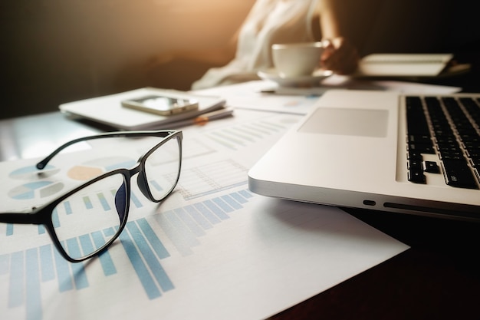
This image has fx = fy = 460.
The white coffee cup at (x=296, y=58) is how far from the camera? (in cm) ~85.3 centimeters
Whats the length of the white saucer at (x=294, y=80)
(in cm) ~13.5 centimeters
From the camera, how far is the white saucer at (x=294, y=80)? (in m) ~0.848 meters
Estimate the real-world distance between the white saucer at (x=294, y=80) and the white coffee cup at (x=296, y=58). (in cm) ~4.1 centimeters
